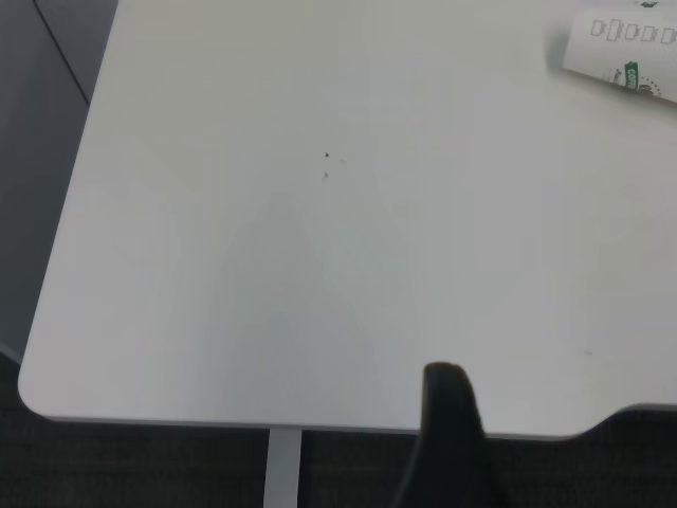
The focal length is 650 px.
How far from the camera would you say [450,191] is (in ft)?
1.806

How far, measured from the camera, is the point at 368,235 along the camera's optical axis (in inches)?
20.95

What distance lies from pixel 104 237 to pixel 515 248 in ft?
1.101

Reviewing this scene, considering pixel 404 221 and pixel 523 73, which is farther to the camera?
pixel 523 73

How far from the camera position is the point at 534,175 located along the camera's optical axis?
55.6 cm

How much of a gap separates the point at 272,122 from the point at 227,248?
0.431 feet

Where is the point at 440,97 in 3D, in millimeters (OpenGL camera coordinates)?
(87, 150, -595)

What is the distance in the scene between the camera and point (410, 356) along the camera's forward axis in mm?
486

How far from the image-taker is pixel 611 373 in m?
0.478

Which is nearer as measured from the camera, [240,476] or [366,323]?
[366,323]

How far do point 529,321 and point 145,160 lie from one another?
350mm

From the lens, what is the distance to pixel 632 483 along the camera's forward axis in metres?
1.183

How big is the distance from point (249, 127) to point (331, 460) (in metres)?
0.802

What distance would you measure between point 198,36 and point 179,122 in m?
0.104

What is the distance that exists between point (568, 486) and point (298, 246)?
89.4 centimetres

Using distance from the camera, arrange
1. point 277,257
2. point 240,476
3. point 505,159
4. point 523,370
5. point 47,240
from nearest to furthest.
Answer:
point 523,370 < point 277,257 < point 505,159 < point 47,240 < point 240,476

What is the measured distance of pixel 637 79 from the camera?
560 millimetres

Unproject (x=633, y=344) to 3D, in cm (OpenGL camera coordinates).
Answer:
(21.4, -6.2, -48.7)

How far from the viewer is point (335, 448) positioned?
1.223 m

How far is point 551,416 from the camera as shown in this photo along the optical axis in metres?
0.464

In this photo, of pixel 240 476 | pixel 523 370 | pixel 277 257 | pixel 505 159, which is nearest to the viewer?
pixel 523 370

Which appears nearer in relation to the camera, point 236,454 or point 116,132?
point 116,132

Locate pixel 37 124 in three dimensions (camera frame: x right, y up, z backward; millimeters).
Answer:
(-447, 200, -950)
